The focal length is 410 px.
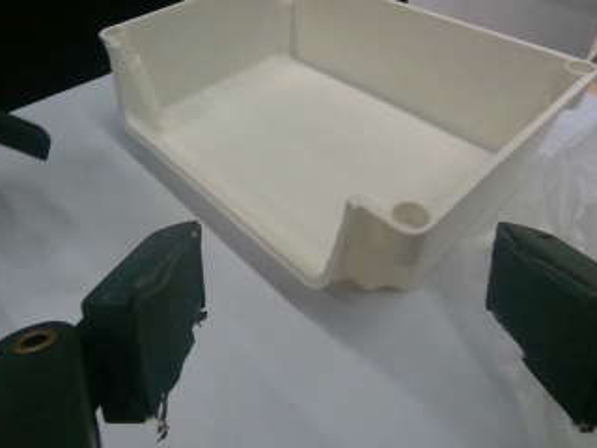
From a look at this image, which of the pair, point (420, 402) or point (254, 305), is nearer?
point (420, 402)

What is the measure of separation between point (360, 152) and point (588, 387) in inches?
10.49

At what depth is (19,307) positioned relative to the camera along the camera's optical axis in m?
0.25

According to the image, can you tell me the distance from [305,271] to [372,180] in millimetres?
113

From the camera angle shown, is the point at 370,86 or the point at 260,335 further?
the point at 370,86

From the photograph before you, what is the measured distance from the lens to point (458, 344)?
0.707 feet

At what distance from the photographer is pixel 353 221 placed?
17.7 cm

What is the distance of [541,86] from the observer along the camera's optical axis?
264 mm

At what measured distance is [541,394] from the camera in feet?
0.62

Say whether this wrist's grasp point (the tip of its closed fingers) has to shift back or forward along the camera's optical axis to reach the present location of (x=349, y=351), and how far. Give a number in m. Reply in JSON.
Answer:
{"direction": "forward", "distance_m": 0.105}

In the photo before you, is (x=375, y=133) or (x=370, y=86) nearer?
(x=375, y=133)

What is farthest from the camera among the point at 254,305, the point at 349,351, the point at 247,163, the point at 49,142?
the point at 247,163

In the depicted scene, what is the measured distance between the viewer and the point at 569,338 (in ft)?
0.23

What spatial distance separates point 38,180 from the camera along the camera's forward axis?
318 mm

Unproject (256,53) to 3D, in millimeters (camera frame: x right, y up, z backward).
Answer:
(-42, 171, -405)

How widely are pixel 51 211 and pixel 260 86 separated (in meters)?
0.21

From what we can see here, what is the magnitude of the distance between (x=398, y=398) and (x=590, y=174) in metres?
0.16

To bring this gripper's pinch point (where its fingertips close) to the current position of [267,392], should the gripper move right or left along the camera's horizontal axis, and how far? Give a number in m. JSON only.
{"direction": "left", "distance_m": 0.028}

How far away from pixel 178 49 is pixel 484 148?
10.61 inches

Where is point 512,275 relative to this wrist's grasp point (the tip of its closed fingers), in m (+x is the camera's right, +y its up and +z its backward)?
(0.034, -0.003, 0.026)

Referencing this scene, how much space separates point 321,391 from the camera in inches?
8.07

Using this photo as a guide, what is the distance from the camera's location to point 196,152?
331 millimetres

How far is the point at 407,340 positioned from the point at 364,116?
0.672 feet

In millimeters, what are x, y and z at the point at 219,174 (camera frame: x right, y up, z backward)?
(-60, 38, -312)

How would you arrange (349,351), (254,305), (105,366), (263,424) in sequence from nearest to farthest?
1. (105,366)
2. (263,424)
3. (349,351)
4. (254,305)

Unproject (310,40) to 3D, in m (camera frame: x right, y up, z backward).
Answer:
(0.012, 0.183, -0.401)

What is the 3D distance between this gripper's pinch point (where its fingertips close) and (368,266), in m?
0.10
